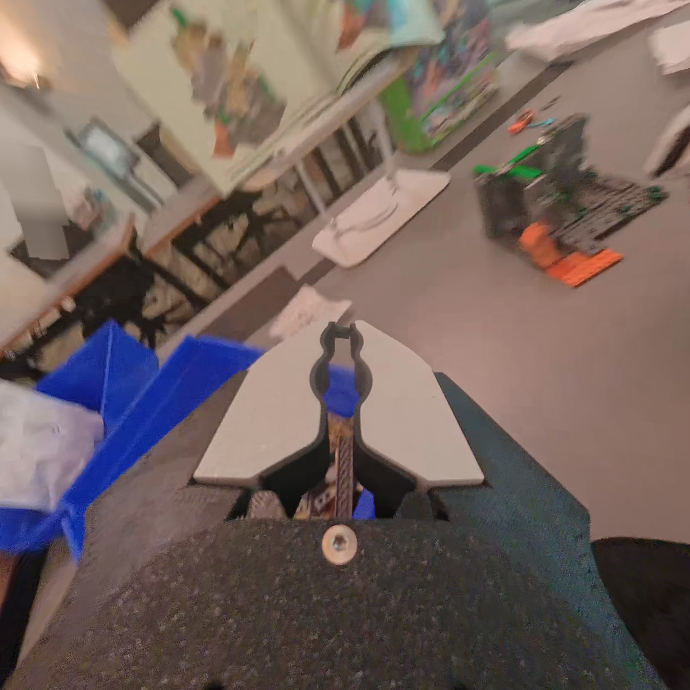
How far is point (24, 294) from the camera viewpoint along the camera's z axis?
338.0 cm

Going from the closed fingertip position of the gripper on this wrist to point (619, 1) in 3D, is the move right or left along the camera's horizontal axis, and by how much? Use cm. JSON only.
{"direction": "right", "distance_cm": 49.2}

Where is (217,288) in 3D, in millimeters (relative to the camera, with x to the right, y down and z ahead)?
(-1041, -461, 2371)

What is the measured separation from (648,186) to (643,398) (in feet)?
0.774

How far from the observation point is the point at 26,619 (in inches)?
13.92

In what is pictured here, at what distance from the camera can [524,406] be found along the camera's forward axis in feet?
0.774

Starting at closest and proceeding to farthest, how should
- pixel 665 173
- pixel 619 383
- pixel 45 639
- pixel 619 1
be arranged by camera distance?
pixel 45 639 < pixel 665 173 < pixel 619 383 < pixel 619 1

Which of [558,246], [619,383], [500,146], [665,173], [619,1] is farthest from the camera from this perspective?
[619,1]

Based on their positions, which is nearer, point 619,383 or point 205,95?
point 619,383

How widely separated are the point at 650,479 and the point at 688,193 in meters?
0.273

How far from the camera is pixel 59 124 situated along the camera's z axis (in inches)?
129.46

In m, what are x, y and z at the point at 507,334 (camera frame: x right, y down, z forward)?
(0.155, -0.010, 0.277)

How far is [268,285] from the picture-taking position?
1.818 feet

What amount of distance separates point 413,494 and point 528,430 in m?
0.212

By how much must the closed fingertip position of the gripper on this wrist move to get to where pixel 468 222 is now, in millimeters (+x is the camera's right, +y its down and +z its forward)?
(167, -154, 245)

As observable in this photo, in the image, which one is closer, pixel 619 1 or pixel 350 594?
pixel 350 594

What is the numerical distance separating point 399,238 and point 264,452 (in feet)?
1.418

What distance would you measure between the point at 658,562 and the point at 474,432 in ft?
0.576

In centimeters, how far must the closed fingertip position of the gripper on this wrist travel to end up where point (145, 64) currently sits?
42.6

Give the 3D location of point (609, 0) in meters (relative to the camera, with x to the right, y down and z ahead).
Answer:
(0.488, -0.635, 0.534)

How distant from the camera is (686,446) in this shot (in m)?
0.181

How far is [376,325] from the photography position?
0.365m

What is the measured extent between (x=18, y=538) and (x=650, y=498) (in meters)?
0.655

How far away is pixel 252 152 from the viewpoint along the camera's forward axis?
36.8 cm

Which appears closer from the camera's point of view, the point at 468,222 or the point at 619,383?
the point at 619,383

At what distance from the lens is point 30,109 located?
3083 mm

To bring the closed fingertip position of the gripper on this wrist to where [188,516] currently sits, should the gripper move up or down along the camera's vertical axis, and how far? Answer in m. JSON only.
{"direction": "down", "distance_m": 0.042}
